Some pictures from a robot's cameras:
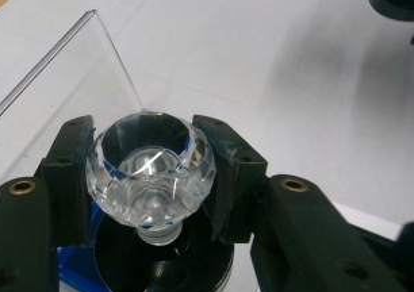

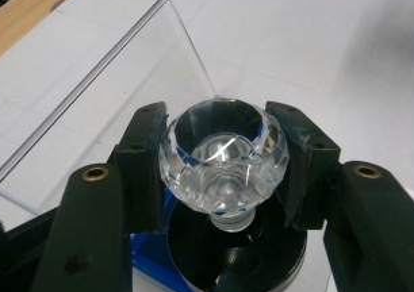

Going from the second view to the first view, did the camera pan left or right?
right

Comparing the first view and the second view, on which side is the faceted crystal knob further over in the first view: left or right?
left

